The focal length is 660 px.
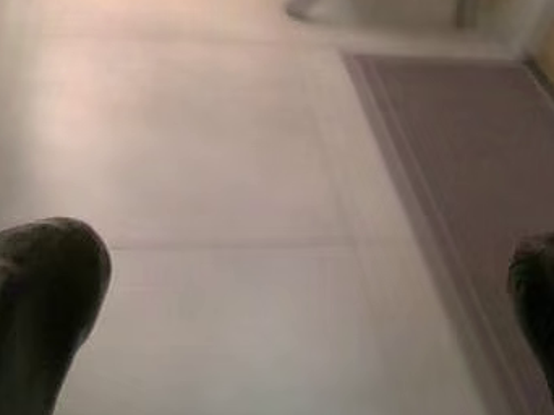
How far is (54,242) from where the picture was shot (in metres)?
0.09

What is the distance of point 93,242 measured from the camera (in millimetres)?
102

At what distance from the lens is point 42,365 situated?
81 mm

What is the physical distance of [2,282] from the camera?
0.242 feet

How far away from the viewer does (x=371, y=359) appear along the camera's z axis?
0.93 m

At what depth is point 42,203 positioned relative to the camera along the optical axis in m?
0.99

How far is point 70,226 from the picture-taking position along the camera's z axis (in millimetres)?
98
